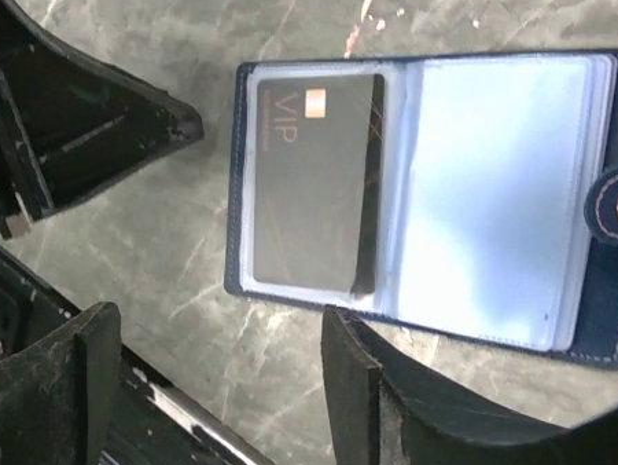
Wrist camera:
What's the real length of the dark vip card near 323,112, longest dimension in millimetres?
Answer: Approximately 88mm
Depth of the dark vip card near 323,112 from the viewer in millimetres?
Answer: Approximately 247mm
